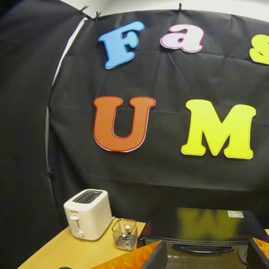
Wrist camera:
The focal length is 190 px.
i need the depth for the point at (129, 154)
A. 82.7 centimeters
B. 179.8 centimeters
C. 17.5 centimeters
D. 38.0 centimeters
A.
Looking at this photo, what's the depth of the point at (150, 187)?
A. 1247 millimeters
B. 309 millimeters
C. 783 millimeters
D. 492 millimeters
C.
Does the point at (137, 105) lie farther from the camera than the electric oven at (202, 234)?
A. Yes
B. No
A.
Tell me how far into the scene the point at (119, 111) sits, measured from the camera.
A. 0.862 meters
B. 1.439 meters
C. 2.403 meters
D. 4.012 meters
A.
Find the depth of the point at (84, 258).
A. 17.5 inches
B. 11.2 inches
A.
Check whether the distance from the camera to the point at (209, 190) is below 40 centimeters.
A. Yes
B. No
B.
